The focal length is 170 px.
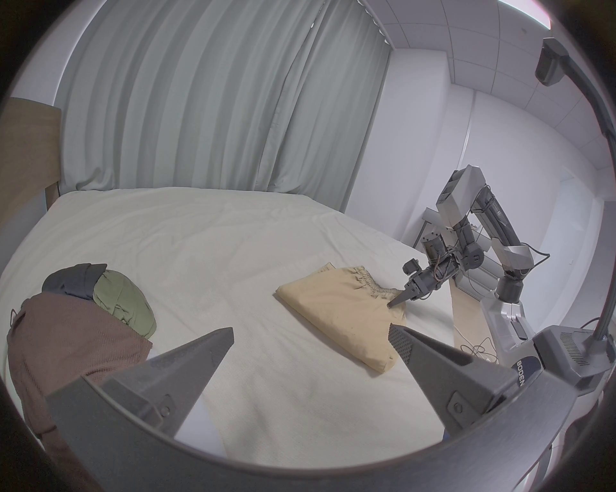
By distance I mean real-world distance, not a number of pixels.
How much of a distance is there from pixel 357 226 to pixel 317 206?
425 mm

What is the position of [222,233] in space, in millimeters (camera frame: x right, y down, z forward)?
(-276, -44, 506)

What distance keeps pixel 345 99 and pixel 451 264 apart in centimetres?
187.6

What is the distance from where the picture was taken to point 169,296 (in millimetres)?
243

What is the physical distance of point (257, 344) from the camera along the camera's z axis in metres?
0.23

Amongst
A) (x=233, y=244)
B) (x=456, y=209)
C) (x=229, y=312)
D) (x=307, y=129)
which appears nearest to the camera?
(x=229, y=312)

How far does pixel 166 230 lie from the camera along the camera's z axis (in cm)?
41.4

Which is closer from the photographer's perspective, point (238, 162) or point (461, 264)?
point (461, 264)

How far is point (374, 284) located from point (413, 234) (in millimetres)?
2372

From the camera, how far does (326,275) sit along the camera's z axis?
401 millimetres

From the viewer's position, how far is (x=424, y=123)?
1.50 metres

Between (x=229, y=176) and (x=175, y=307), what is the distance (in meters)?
1.16

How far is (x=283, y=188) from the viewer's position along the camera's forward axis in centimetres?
146.9

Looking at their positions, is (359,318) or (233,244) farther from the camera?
(233,244)

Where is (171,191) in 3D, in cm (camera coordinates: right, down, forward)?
(-76.4, -30.9, 74.9)

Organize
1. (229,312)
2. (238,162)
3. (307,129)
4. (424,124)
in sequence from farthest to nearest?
(424,124) → (307,129) → (238,162) → (229,312)

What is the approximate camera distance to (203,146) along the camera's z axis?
0.87m

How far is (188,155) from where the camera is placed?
829mm

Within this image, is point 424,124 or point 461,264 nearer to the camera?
point 461,264

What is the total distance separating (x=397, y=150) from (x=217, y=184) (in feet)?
6.75

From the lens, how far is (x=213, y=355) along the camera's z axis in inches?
2.70

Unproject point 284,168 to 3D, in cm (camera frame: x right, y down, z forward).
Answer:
(-20.7, -68.9, 138.8)

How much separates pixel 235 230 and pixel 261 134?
0.99 meters
